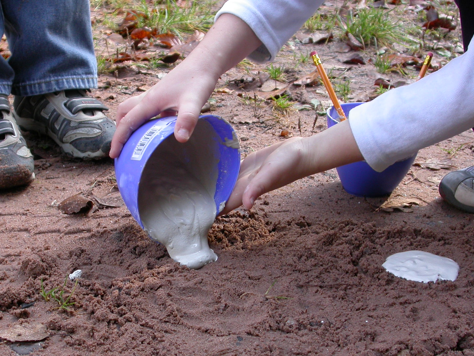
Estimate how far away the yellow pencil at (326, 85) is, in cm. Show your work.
Opposite edges: (312, 51), (344, 120)
Real span across the line of sight: about 32.7 cm
Apparent span = sqrt((344 - 312)^2 + (120 - 51)^2) = 76 px
Focal length: about 490 px
Depth = focal length * real span / apparent span = 490 * 32.7 / 76 = 210.8 cm
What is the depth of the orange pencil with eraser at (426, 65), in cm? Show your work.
Opposite edges: (431, 52), (418, 80)
Real span across the line of sight: about 12.9 cm
Apparent span = sqrt((431 - 418)^2 + (80 - 52)^2) = 31 px
Depth = focal length * real span / apparent span = 490 * 12.9 / 31 = 203.9 cm
